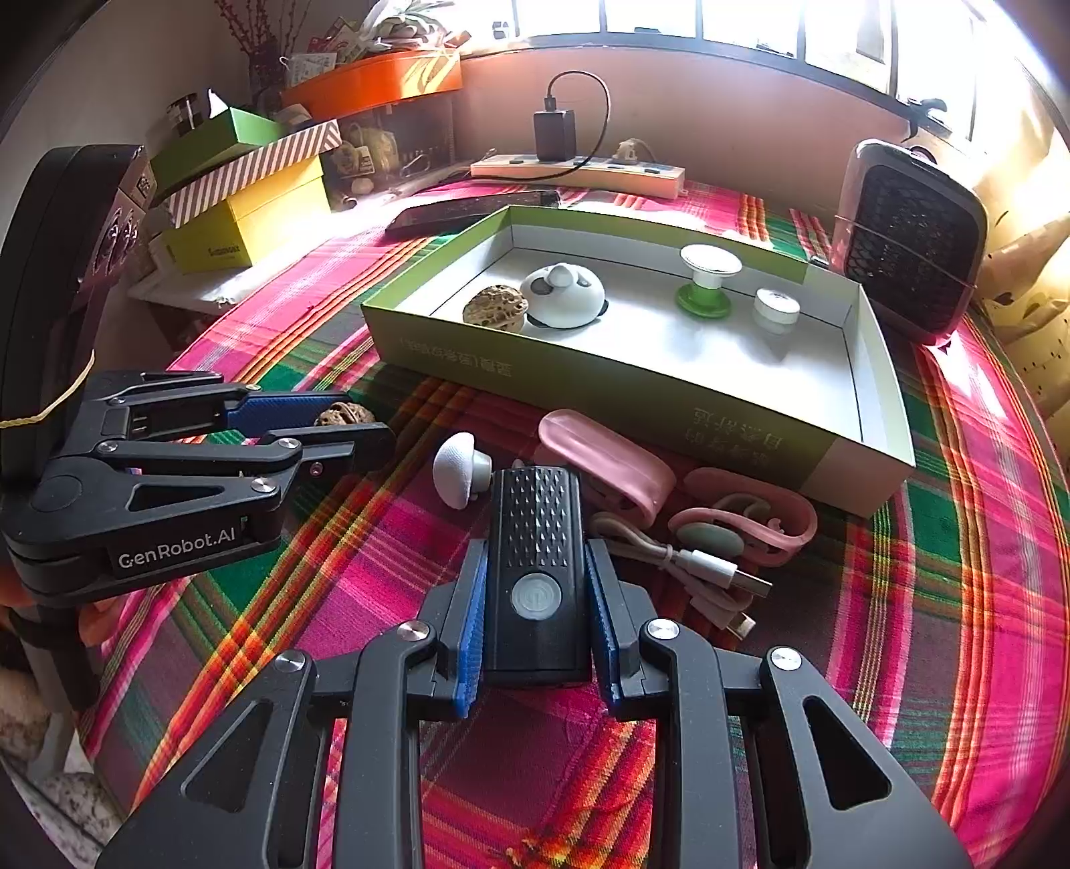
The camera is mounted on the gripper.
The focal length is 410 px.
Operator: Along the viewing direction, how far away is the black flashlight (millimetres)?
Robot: roughly 104 mm
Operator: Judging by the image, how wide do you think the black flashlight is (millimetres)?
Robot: roughly 25 mm
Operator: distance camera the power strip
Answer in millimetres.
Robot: roughly 380 mm
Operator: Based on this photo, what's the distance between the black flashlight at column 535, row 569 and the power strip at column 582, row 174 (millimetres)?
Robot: roughly 437 mm
